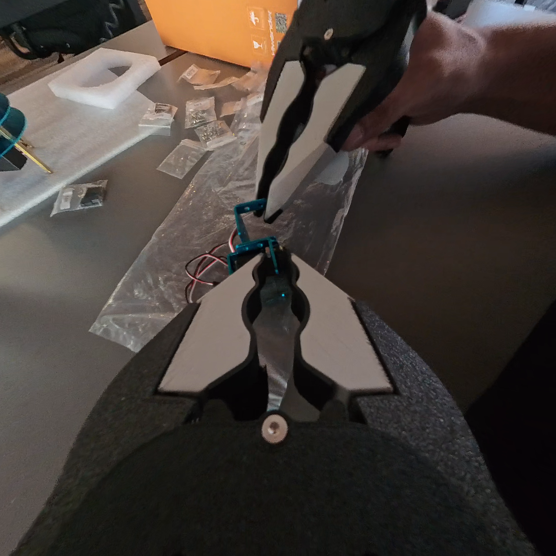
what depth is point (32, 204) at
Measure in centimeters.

Approx. 27.2 cm

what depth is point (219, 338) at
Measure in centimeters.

Approx. 7.9 cm

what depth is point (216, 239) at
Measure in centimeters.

Approx. 22.8 cm

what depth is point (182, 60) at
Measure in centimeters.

Approx. 38.2 cm

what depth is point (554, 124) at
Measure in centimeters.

Approx. 20.3 cm

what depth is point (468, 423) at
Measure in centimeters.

Approx. 14.9 cm

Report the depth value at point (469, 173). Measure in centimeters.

Approx. 23.2 cm

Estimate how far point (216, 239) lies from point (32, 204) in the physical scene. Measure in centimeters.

Approx. 23.5 cm

